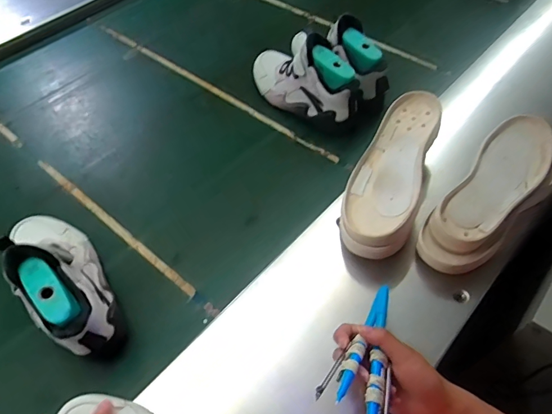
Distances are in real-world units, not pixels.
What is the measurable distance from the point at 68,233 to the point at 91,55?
480 millimetres

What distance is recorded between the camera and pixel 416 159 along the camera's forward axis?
554mm

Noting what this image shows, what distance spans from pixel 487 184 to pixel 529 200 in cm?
6.3

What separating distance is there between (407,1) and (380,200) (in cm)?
70.8

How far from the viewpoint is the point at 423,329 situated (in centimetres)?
54.5

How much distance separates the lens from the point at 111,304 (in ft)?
1.709

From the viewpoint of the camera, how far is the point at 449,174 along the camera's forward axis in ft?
4.343

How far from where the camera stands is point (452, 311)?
21.16 inches

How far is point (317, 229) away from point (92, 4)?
0.811 meters

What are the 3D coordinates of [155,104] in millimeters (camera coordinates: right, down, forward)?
(-216, -184, 797)

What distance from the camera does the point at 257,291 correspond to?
52.6cm

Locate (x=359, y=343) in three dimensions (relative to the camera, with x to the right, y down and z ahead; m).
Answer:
(0.082, 0.133, 0.401)

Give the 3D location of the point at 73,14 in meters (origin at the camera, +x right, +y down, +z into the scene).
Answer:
(-0.446, -0.425, 1.005)

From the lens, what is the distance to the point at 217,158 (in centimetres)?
72.4

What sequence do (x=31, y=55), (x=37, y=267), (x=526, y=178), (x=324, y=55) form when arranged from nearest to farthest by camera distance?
1. (x=37, y=267)
2. (x=526, y=178)
3. (x=324, y=55)
4. (x=31, y=55)

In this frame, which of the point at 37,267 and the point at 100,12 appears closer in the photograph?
the point at 37,267

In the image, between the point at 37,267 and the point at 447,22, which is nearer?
the point at 37,267

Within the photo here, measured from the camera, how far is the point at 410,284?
1.800 ft

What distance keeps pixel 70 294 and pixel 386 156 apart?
16.64 inches

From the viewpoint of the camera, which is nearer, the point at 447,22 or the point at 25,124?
the point at 25,124

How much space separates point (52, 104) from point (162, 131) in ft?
0.773

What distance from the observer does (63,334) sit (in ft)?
1.450

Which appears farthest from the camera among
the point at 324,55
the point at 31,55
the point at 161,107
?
the point at 31,55
